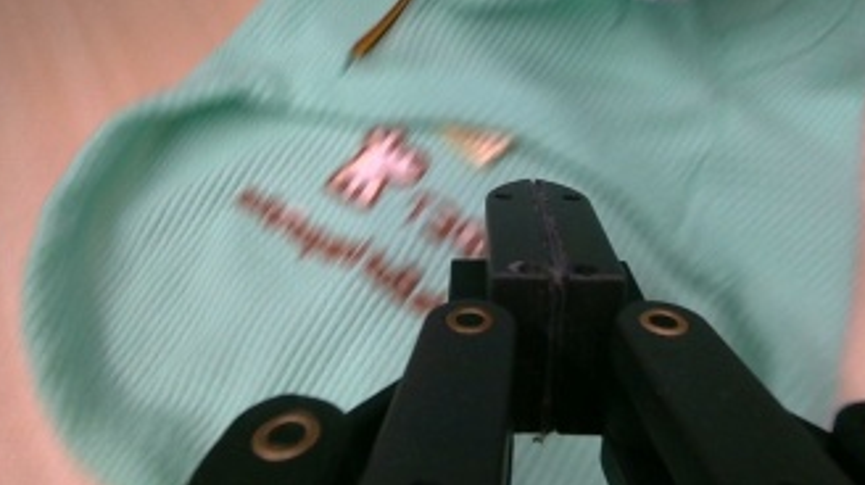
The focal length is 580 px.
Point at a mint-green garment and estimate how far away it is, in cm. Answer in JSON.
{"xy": [212, 301], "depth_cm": 13.8}
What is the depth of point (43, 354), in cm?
13.5
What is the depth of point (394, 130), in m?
0.157
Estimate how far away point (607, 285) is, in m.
0.071
